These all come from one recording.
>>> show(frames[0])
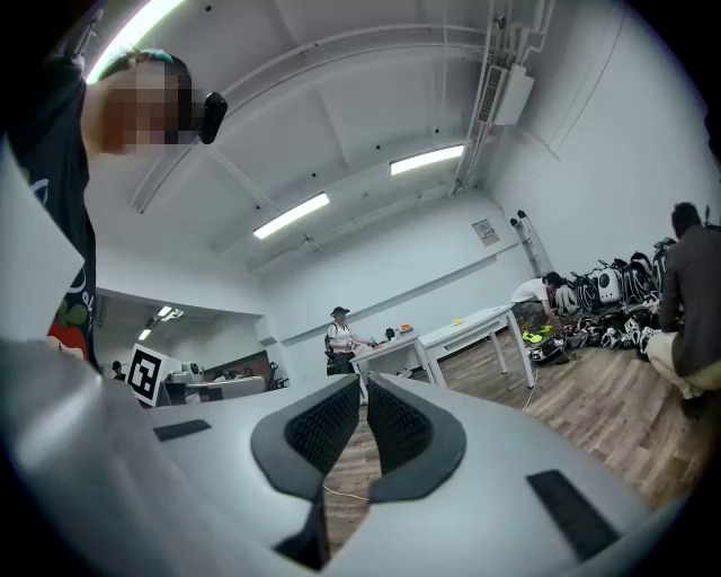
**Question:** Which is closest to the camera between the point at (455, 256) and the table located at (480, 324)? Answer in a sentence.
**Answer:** Between the point at (455, 256) and the table located at (480, 324), the one more in the foreground is the table located at (480, 324).

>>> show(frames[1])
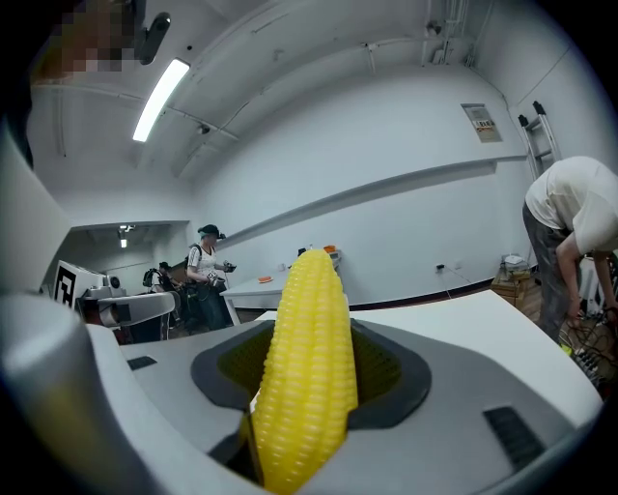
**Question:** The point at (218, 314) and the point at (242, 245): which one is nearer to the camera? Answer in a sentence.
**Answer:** Looking at the point at (218, 314) and the point at (242, 245), what sits nearer the lens is the point at (218, 314).

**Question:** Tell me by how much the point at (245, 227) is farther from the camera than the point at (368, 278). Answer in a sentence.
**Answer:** Relative to the point at (368, 278), the point at (245, 227) is further back by 0.54 m.

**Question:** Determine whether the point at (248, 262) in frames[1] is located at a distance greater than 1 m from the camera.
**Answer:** yes

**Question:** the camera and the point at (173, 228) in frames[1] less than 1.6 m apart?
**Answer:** no

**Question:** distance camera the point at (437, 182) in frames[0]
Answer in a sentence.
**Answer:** From where the picture was taken, the point at (437, 182) in frames[0] is about 2.93 m away.

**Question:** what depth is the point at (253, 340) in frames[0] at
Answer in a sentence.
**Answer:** Along the camera's viewing axis, the point at (253, 340) in frames[0] is 3.67 m out.

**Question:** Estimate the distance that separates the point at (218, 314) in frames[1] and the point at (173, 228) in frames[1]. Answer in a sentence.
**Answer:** The point at (218, 314) in frames[1] and the point at (173, 228) in frames[1] are 4.14 m apart.

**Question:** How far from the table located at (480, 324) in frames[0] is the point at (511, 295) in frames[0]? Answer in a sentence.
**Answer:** The straight-line distance between the point at (511, 295) in frames[0] and the table located at (480, 324) in frames[0] is 2.61 m.

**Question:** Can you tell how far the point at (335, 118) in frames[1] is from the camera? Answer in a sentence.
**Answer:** The camera is separated from the point at (335, 118) in frames[1] by 1.44 m.

